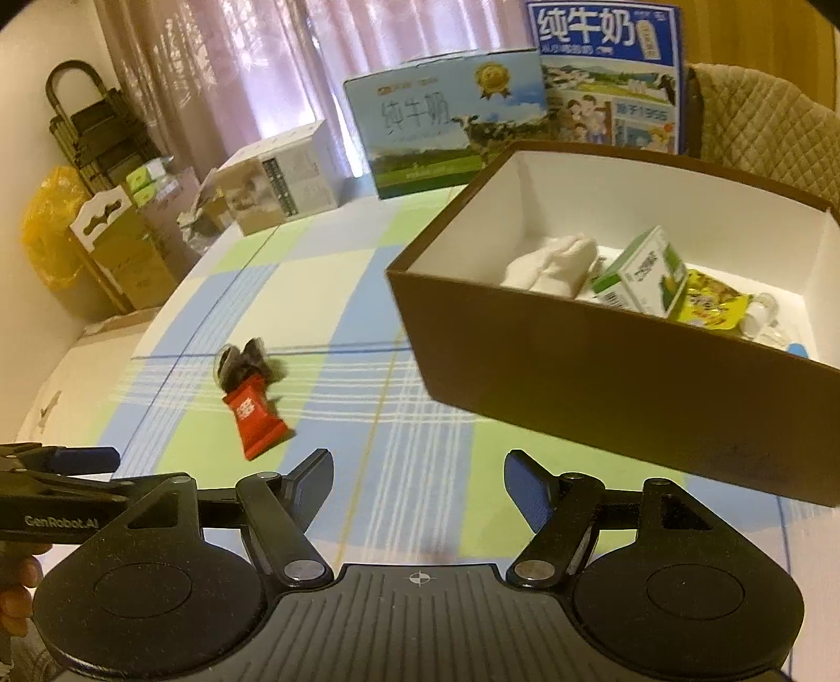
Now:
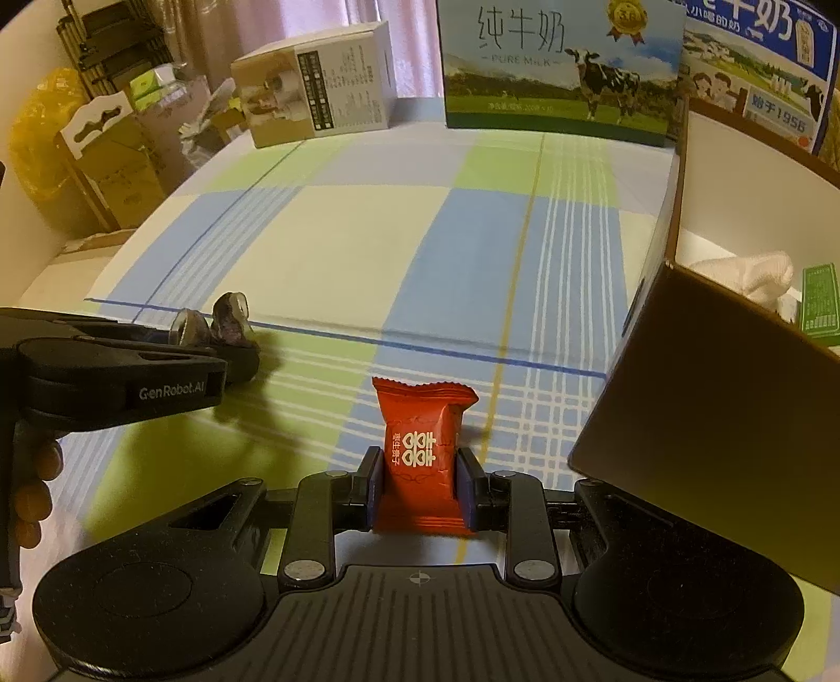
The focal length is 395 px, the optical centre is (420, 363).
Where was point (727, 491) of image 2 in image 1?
[502, 382]
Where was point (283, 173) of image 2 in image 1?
[266, 254]
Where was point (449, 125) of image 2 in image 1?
[381, 197]
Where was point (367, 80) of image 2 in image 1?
[315, 174]
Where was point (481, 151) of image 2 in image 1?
[401, 214]
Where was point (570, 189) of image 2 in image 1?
hidden
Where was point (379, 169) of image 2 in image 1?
[330, 242]
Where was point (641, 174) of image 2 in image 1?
hidden
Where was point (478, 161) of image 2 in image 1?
[398, 223]
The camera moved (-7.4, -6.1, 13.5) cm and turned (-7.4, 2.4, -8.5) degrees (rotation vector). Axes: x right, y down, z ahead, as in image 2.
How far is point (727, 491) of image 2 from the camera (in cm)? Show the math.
In image 1: (502, 382)
Lens distortion: too large to triangulate
Depth by eye ≈ 10.8 cm
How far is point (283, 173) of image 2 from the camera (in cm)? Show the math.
In image 1: (266, 254)
Lens distortion: too large to triangulate
Depth by eye ≈ 37.5 cm
